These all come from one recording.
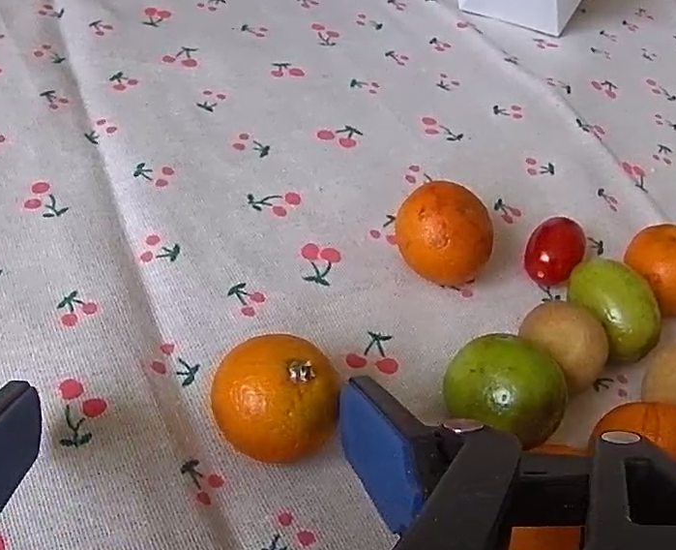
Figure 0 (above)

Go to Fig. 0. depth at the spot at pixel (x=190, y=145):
9.8 in
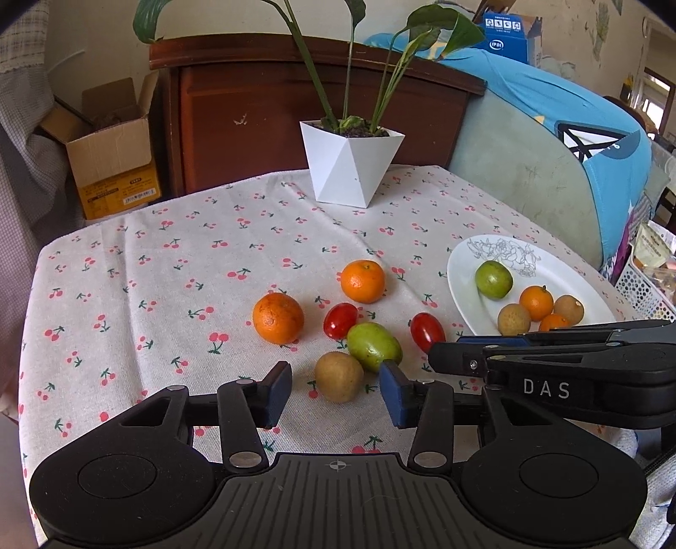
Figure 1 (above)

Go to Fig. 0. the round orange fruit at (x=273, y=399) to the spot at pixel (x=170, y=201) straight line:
3.7 in
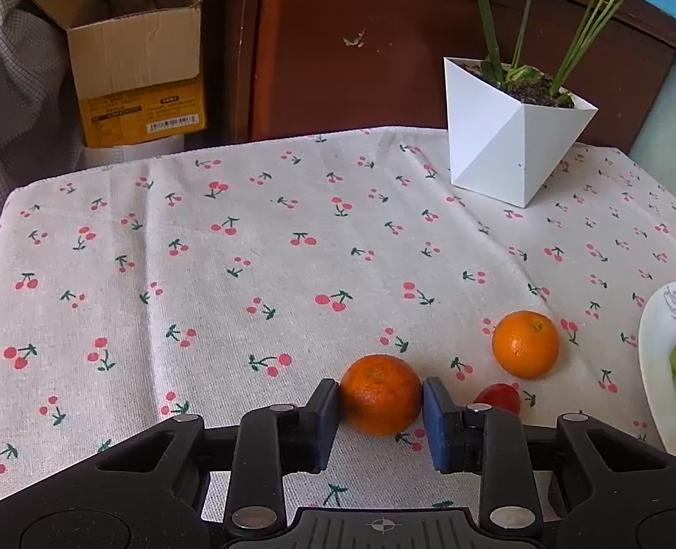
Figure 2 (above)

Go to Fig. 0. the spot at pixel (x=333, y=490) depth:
6.8 in
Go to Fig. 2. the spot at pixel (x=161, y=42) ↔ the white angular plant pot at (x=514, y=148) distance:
12.2 in
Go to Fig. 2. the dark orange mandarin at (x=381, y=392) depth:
5.6 in
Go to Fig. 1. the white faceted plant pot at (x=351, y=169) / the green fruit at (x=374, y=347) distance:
8.0 in
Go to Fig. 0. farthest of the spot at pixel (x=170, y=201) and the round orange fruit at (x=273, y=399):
the spot at pixel (x=170, y=201)
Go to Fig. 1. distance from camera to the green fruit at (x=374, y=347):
6.8 in
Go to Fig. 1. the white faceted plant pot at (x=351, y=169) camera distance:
12.0 in
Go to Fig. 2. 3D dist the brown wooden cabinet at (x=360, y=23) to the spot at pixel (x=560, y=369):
9.7 in
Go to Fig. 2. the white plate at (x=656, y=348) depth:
7.8 in
